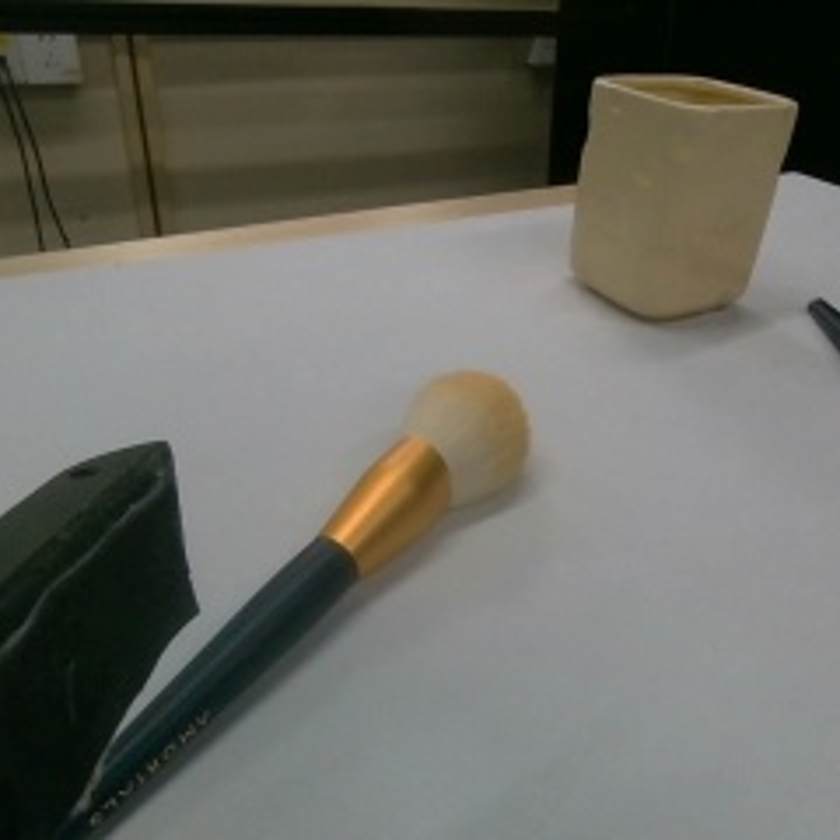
Input: Ignore everything else; how wide is the cup near (691, 134)? (in cm) Round it. Write numbers in words.
Output: ten centimetres
Input: Work out whether the makeup brush near (453, 460) or the cup near (691, 134) is the more distant one.
Output: the cup
